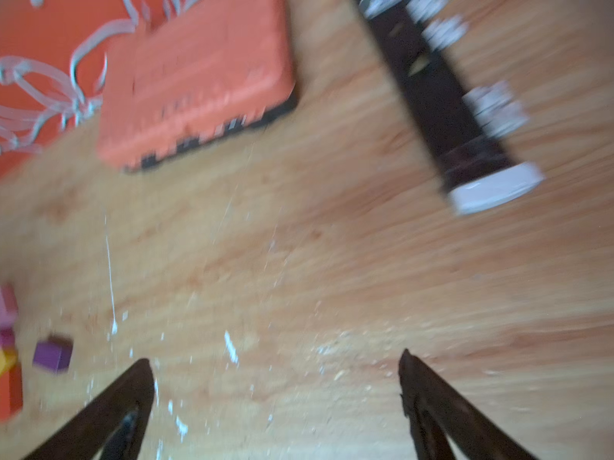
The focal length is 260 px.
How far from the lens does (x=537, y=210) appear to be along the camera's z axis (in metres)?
0.209

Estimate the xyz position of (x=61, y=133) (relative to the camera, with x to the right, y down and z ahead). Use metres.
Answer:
(-0.492, -0.180, 0.456)

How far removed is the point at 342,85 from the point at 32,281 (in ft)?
1.817

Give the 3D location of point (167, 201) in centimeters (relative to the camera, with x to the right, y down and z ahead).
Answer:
(-18.7, -3.5, 32.4)

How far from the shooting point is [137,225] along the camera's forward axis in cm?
33.2

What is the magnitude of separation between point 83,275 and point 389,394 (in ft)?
1.366

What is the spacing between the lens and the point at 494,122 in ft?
0.715

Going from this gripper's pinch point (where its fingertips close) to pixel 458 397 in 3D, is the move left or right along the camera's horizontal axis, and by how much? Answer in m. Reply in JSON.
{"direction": "right", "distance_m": 0.053}

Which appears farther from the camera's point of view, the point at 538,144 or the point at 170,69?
the point at 170,69

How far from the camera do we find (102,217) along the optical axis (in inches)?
14.11

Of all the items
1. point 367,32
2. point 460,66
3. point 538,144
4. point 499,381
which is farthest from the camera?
point 367,32

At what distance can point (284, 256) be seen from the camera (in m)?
0.257

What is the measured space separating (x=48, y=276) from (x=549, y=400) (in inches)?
23.53

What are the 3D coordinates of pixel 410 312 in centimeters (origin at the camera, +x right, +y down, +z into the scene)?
(7.9, 6.0, 21.6)

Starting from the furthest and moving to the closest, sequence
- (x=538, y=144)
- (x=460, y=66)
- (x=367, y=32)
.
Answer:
1. (x=367, y=32)
2. (x=460, y=66)
3. (x=538, y=144)

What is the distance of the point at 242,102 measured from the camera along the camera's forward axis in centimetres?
26.3

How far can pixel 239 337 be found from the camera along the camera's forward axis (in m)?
0.253

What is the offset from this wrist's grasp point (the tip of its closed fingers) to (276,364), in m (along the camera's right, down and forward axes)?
(-0.018, 0.066, 0.141)

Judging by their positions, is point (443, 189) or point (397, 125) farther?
point (397, 125)

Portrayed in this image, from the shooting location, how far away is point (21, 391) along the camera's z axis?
331mm

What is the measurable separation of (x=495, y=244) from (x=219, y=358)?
0.842ft

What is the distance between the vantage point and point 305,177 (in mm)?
270

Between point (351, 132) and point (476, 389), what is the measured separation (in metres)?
0.218

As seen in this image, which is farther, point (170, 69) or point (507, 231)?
point (170, 69)

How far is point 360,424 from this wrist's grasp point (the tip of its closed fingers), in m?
0.154

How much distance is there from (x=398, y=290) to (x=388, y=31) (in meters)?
0.230

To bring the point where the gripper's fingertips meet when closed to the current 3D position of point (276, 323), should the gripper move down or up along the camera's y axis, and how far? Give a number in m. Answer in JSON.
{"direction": "down", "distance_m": 0.034}
